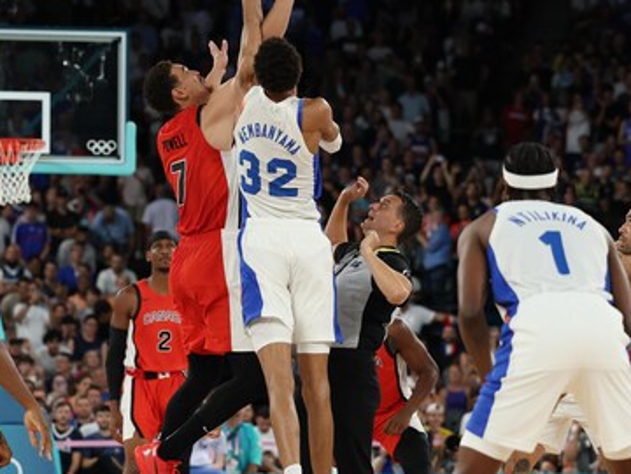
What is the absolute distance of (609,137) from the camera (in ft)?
72.8

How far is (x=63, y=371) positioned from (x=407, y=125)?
7204 mm

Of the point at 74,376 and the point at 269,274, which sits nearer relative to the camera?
the point at 269,274

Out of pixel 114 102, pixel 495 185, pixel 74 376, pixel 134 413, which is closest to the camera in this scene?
pixel 134 413

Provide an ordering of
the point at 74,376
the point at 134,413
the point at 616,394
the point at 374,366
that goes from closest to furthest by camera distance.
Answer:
the point at 616,394 < the point at 374,366 < the point at 134,413 < the point at 74,376

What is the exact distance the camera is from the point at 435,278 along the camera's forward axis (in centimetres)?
2046

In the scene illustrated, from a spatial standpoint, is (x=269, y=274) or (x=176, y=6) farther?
(x=176, y=6)

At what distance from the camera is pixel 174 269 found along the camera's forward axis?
962 centimetres

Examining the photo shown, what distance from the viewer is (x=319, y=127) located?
29.2 ft

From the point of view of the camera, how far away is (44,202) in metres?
21.0

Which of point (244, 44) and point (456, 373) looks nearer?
point (244, 44)

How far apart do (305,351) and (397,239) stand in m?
1.26

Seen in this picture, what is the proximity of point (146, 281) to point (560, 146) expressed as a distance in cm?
1123

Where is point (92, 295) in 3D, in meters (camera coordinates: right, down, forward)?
(-2.32, 0.61, 19.09)

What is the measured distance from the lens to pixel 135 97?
23.7m

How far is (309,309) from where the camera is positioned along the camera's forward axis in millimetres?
8873

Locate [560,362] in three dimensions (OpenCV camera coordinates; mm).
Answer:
(983, 504, 7487)

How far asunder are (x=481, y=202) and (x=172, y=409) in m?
11.8

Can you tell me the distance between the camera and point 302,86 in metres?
24.2

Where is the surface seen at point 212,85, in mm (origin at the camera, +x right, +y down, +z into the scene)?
(-535, -791, 9607)

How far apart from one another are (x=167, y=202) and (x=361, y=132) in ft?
10.0

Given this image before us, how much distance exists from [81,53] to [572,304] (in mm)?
8067

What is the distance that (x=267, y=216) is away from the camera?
9013 millimetres
